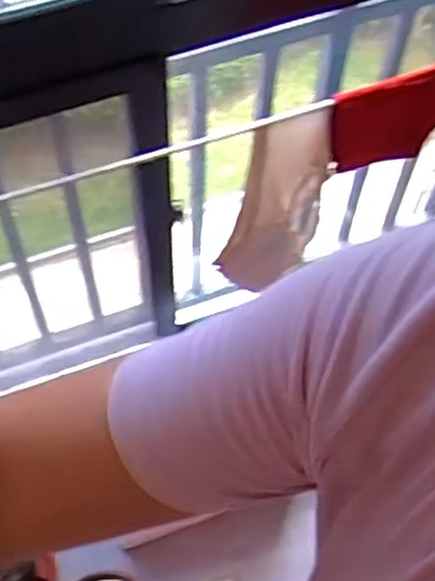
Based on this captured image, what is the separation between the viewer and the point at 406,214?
239.3 centimetres

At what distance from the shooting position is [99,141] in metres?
1.35

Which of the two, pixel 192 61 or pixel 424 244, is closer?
pixel 424 244

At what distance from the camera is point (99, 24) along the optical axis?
1107 millimetres

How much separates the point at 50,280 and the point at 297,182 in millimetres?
769

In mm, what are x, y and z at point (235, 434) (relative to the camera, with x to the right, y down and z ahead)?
(7, 56, 286)

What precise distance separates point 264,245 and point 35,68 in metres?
0.52

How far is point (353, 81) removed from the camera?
1.66 m

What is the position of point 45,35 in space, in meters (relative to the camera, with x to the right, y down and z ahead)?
(-0.246, -0.363, 1.077)

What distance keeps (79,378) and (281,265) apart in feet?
3.71

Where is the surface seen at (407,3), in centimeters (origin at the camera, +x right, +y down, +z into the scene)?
(37.0, -56.0, 154.2)

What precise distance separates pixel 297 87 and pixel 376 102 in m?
0.35

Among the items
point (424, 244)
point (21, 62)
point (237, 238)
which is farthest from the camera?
point (237, 238)

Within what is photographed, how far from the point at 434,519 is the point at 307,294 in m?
0.09

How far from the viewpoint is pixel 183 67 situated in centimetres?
135.0

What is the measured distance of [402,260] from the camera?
0.26m

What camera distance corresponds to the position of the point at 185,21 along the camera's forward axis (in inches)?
47.00

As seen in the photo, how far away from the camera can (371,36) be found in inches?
61.99

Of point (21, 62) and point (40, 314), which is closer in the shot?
point (21, 62)

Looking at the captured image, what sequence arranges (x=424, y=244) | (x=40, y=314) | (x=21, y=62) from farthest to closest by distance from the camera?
(x=40, y=314)
(x=21, y=62)
(x=424, y=244)

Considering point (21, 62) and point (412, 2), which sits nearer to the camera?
point (21, 62)

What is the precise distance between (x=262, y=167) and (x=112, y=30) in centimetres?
31.2
